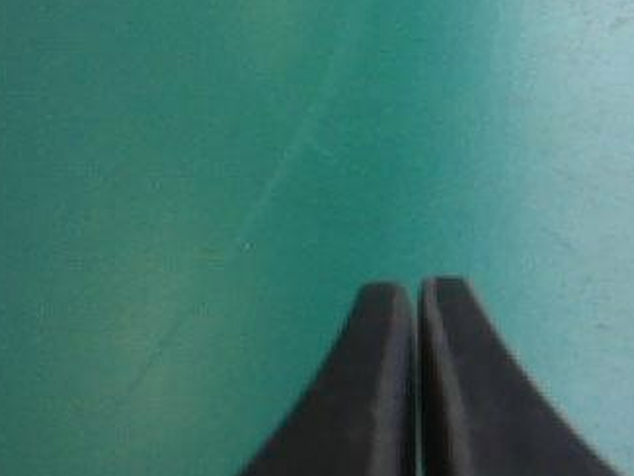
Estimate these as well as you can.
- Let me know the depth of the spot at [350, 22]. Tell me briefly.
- In camera coordinates, the spot at [350, 22] has a depth of 15.1 inches.
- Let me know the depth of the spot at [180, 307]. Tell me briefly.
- In camera coordinates, the spot at [180, 307] has a depth of 12.0 inches.
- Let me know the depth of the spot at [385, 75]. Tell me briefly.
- In camera coordinates, the spot at [385, 75] has a depth of 14.3 inches.
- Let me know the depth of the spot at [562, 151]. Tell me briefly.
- In camera coordinates, the spot at [562, 151] has a depth of 13.1 inches.
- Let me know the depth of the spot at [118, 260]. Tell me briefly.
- In camera coordinates, the spot at [118, 260] has a depth of 12.6 inches.
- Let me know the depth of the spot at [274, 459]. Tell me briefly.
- In camera coordinates, the spot at [274, 459] has a depth of 3.3 inches.
